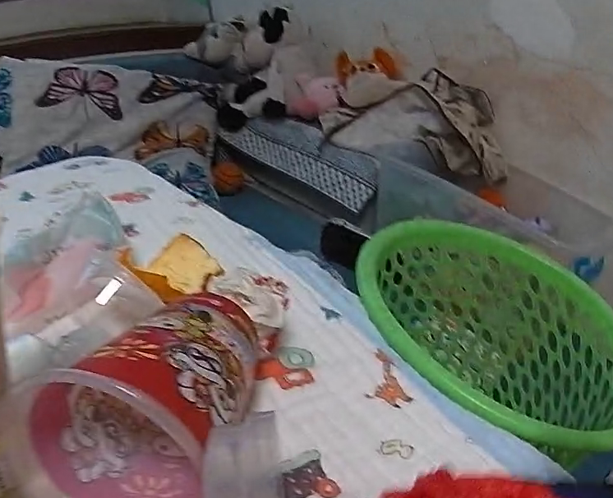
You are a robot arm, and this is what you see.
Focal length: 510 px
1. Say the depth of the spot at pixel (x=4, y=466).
6.4 inches.
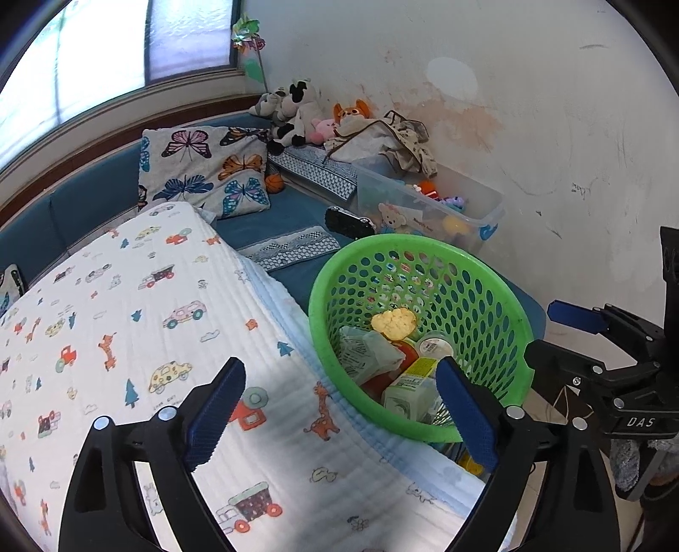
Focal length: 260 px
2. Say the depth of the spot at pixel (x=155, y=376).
7.4 inches.
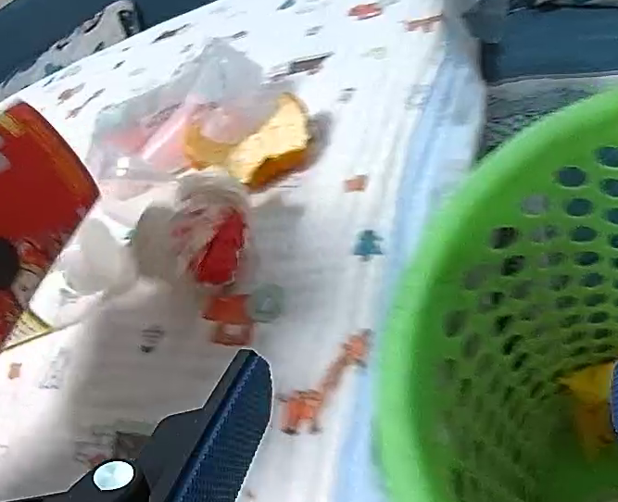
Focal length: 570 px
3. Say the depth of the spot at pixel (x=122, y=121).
14.0 inches.
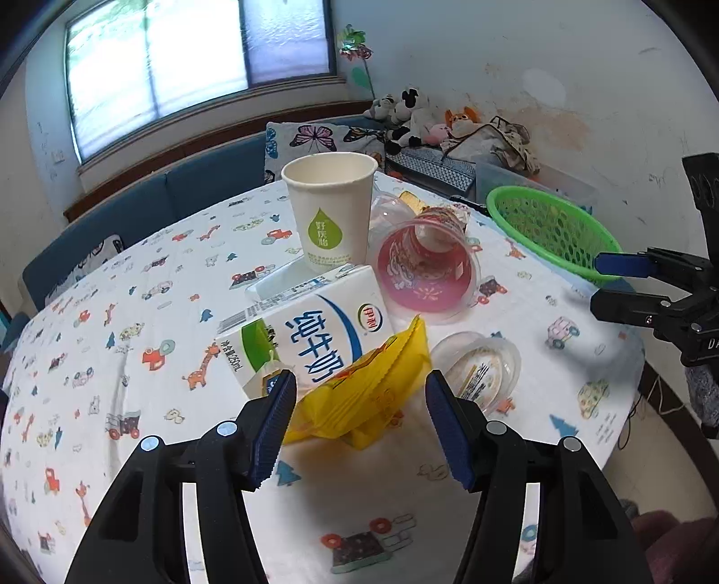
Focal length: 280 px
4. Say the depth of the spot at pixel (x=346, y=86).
64.0 inches.
